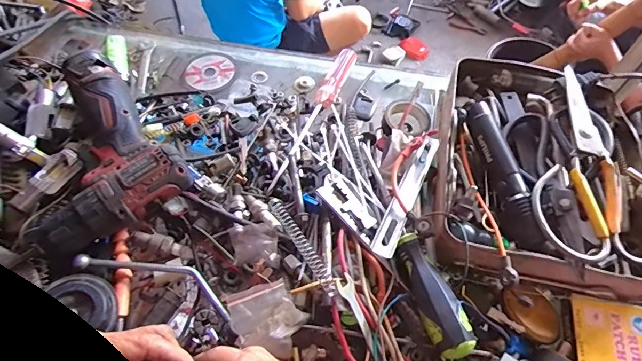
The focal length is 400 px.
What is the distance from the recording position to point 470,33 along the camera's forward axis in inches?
78.97

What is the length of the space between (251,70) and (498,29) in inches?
72.53

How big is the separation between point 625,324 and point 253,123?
42.2 cm

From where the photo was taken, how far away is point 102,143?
411mm

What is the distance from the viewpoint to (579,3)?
1.254m

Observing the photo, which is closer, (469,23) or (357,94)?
(357,94)

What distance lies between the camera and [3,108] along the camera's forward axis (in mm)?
454

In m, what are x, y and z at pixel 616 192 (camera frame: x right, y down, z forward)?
(0.258, 0.010, 0.344)

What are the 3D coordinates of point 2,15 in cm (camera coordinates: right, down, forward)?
(-47.2, -24.5, 58.7)

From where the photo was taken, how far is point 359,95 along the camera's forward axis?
507mm

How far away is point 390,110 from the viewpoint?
18.84 inches

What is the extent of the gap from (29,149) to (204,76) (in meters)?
0.220

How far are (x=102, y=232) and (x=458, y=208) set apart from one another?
34.0cm

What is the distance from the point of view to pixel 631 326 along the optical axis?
0.349 meters

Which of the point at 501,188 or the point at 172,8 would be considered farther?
the point at 172,8

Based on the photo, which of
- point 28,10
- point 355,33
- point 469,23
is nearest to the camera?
point 28,10

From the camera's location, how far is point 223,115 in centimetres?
49.4

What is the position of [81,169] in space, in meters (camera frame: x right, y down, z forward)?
(-0.251, -0.012, 0.417)

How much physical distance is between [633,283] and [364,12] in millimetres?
1349

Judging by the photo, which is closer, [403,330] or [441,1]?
[403,330]

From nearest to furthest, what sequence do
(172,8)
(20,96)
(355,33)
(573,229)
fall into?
(573,229) → (20,96) → (355,33) → (172,8)

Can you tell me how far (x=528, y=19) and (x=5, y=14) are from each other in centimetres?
223.0

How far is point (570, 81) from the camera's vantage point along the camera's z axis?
0.402 m
